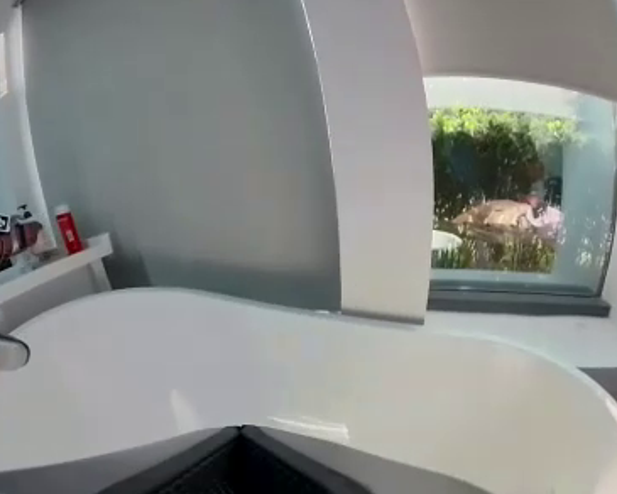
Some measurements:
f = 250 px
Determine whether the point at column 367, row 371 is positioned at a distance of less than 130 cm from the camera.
yes
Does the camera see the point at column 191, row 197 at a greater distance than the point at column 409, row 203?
yes
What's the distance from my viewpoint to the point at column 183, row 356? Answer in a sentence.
The distance between the camera and the point at column 183, row 356 comes out to 63.4 cm.
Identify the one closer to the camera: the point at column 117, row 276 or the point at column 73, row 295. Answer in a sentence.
Of the point at column 117, row 276 and the point at column 73, row 295, the lower depth value goes to the point at column 73, row 295.
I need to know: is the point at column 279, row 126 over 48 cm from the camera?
yes
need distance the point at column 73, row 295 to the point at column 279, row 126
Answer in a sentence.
From the point at column 73, row 295 to the point at column 279, row 126 it is 87.0 cm.
